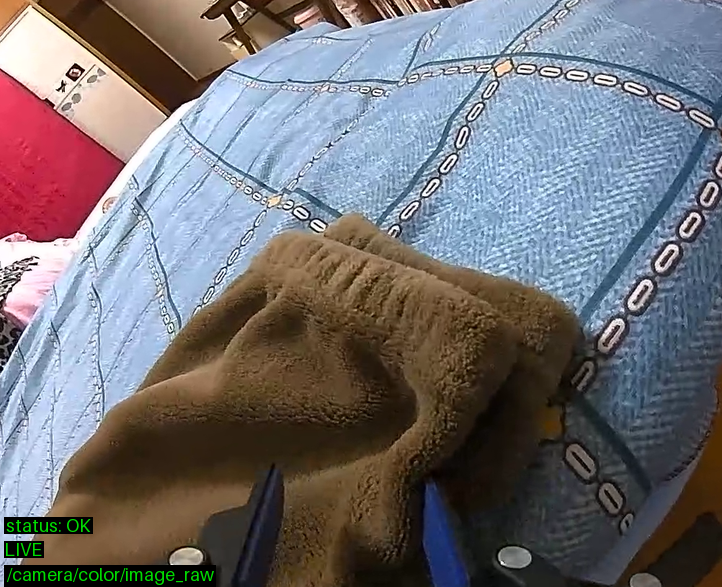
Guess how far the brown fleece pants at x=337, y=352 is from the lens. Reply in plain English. The brown fleece pants at x=337, y=352 lie at roughly 14.7 centimeters from the camera.
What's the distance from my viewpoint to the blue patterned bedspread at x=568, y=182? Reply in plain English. The distance from the camera to the blue patterned bedspread at x=568, y=182 comes out to 15.8 centimeters.
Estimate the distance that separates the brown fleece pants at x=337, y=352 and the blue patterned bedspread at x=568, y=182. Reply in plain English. From the brown fleece pants at x=337, y=352 to the blue patterned bedspread at x=568, y=182 it is 11.1 centimeters.
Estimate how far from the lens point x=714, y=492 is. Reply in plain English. In this image, the depth of point x=714, y=492 is roughly 45.3 centimeters.
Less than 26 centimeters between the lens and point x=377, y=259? Yes
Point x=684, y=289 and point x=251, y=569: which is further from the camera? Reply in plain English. As for point x=684, y=289 and point x=251, y=569, the farther away is point x=684, y=289.
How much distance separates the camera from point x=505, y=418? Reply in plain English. Seen from the camera, point x=505, y=418 lies at a depth of 11.7 centimeters.
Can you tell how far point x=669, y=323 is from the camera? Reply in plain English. The estimated depth of point x=669, y=323 from the camera is 11.3 centimeters.
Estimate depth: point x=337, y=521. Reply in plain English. Along the camera's viewing axis, point x=337, y=521 is 12.2 centimeters out.
